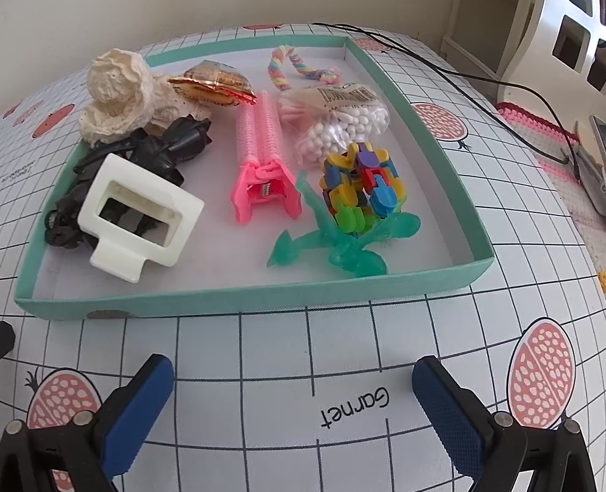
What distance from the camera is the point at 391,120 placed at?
0.192 meters

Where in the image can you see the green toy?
(346, 243)

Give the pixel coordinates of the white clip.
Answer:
[140, 218]

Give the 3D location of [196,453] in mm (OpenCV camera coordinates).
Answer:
(-41, 81, 85)

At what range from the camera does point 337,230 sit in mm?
119

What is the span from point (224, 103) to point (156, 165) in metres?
0.062

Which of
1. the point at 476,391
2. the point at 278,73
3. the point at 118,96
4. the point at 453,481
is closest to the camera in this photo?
the point at 453,481

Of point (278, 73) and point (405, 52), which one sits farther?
point (405, 52)

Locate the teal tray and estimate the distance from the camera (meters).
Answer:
(238, 299), 0.105 meters

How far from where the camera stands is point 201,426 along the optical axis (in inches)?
3.62

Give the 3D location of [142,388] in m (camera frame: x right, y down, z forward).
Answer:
(-0.052, 0.045, 0.075)

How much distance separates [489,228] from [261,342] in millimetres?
148

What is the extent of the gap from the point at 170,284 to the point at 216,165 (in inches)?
3.19

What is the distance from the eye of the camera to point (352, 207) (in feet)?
0.388

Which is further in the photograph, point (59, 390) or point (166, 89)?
point (166, 89)

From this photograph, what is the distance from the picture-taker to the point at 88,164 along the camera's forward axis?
13.4 cm

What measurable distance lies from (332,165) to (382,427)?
11.3 centimetres

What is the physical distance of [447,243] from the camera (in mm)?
139

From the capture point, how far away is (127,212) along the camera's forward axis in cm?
13.3

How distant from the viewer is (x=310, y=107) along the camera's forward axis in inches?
6.36

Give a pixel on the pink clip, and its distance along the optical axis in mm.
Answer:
(264, 164), 137 mm
